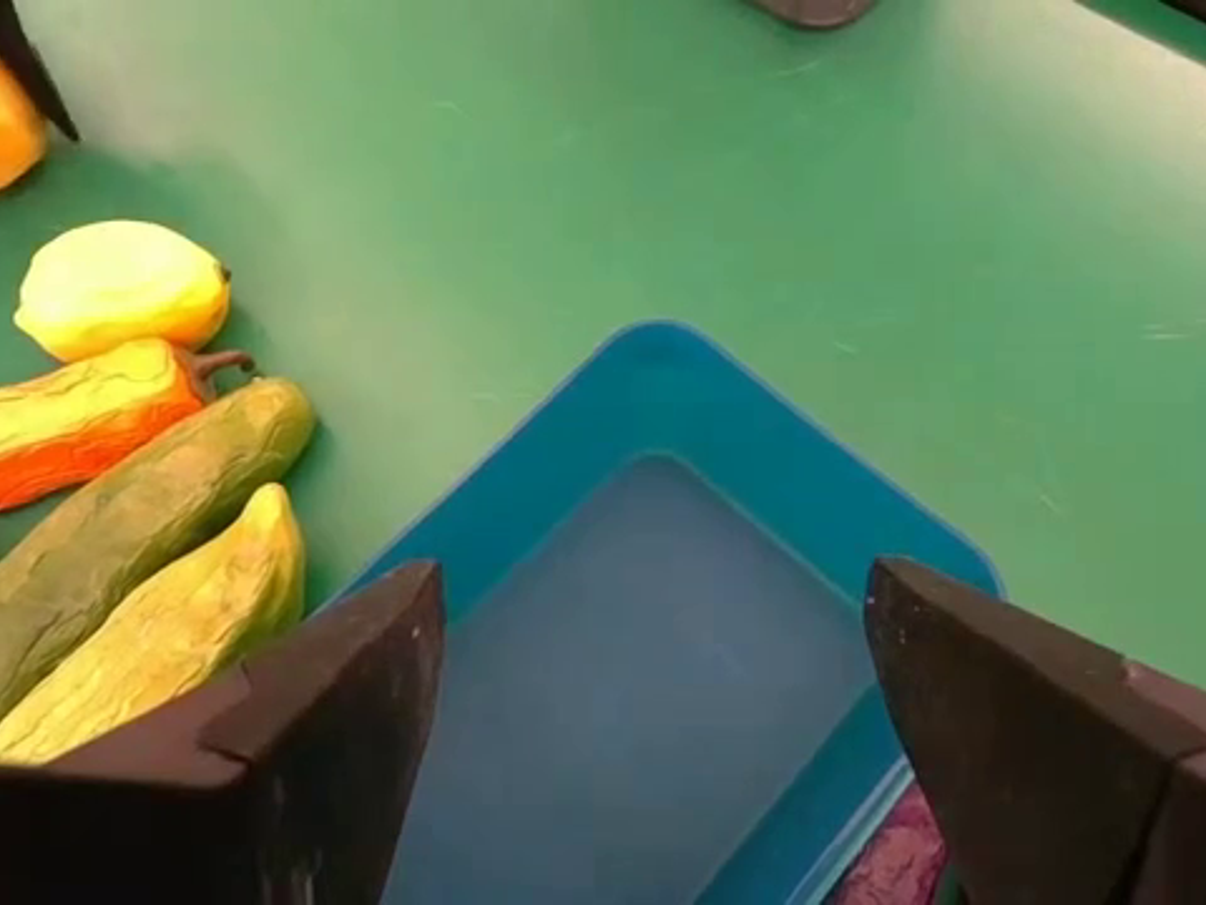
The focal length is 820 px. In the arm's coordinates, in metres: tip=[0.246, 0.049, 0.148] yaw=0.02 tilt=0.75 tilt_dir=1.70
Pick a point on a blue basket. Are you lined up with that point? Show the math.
Blue basket: at (644, 627)
Going straight down, the gripper lands at: (674, 702)
Offset right in the picture ≈ -0.010 m
Offset up in the picture ≈ 0.023 m
Picture right, in the arm's axes = (cos(yaw), sin(yaw)) = (cos(0.02), sin(0.02)) = (1.000, 0.020)
Picture up, in the arm's axes = (-sin(yaw), cos(yaw)) = (-0.020, 1.000)
Move = offset right × picture right + offset up × picture up = -0.010 × (1.000, 0.020) + 0.023 × (-0.020, 1.000) = (-0.010, 0.023) m
Goal = tip + move = (0.246, 0.049) + (-0.010, 0.023) = (0.236, 0.072) m
Length of the move = √((-0.010)² + 0.023²) = 0.025 m
Lined up (within 0.02 m)? 0.025 ≥ 0.02, so no
